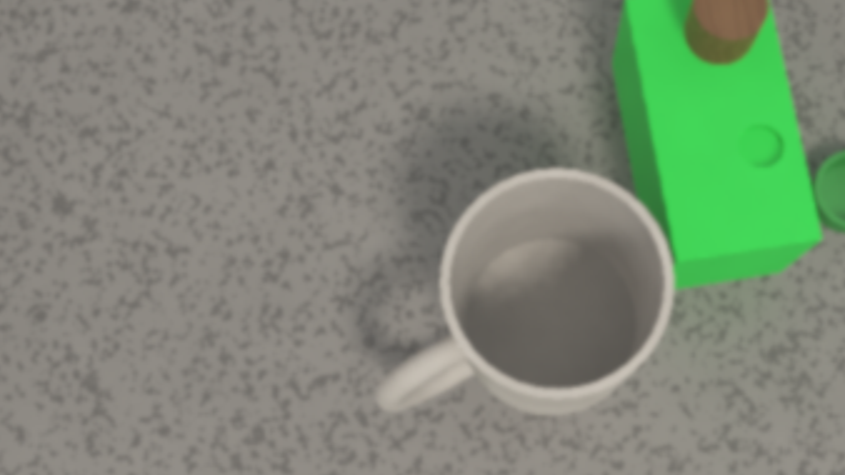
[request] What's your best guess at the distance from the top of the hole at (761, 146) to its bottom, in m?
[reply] 0.004
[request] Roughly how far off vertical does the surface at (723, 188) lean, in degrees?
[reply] 90
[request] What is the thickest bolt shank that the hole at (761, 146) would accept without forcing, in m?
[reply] 0.017
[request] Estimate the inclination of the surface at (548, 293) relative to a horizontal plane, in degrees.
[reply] 0
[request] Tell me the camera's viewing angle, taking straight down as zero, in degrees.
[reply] 14
